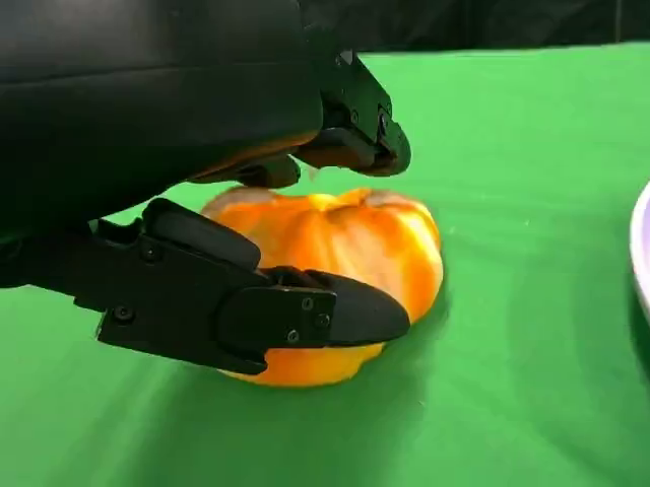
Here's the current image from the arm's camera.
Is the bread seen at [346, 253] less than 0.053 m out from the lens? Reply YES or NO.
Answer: NO
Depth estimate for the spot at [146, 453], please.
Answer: Roughly 0.130 m
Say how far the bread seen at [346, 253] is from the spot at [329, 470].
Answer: Roughly 0.065 m
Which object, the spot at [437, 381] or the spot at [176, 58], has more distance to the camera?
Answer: The spot at [437, 381]
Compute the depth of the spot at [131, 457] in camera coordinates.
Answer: Roughly 0.130 m
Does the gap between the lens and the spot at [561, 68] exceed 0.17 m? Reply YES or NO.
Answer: YES
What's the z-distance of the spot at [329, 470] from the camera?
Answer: Roughly 0.115 m
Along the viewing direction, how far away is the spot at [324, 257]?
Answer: Roughly 0.128 m
